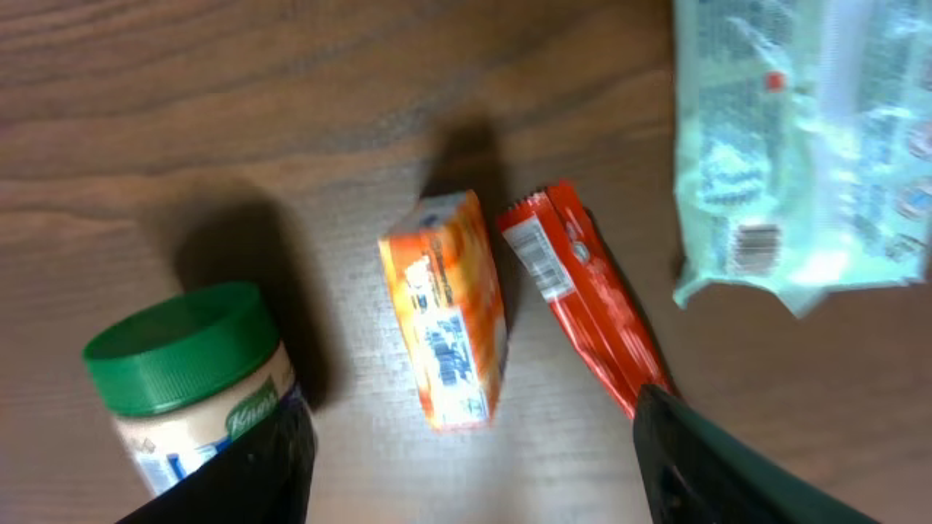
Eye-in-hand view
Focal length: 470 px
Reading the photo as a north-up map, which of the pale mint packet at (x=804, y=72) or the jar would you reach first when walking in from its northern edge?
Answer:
the pale mint packet
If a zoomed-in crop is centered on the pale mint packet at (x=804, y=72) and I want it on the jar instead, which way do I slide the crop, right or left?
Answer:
left
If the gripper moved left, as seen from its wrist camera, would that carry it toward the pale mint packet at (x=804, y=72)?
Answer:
no
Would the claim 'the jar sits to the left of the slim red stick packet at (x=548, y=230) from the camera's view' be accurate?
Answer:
yes
